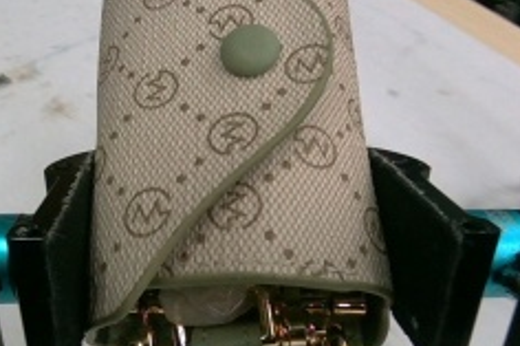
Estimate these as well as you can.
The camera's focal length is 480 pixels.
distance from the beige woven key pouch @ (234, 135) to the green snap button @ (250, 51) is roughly 1.6 centimeters
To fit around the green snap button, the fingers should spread 1.1 centimeters.
